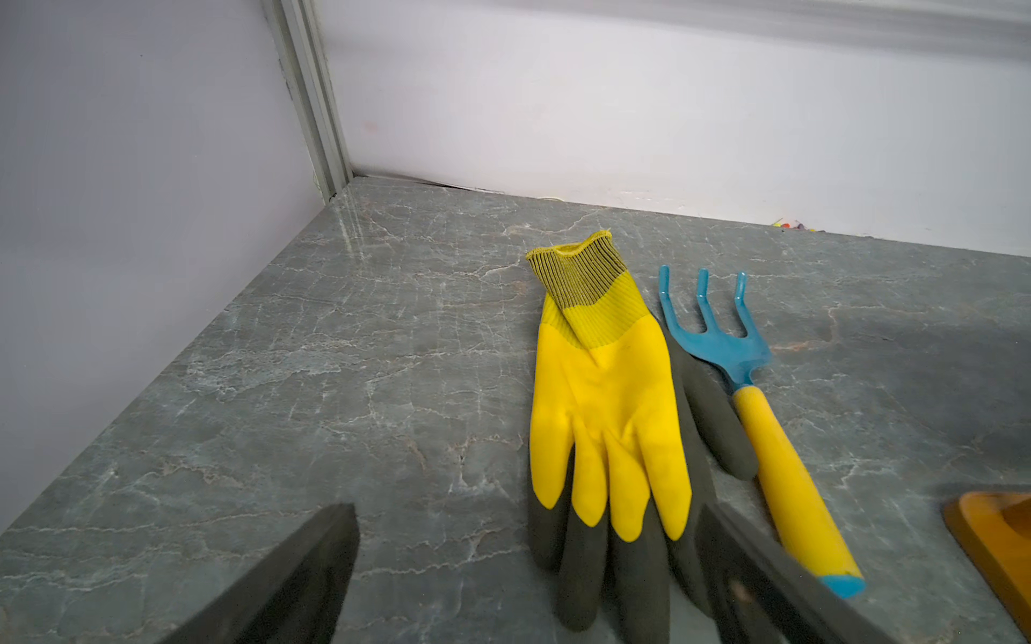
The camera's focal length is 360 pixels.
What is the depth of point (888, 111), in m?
0.365
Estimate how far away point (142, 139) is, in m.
0.243
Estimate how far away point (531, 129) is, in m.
0.419
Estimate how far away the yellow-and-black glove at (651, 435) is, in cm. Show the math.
Actual size ≈ 12.0 cm
Edges: (530, 437), (744, 435)
Size in the image = √((744 - 530)² + (437 - 435)²) = 214 px
Depth = focal length × actual size / size in the image = 360 × 12.0 / 214 = 20.2 cm
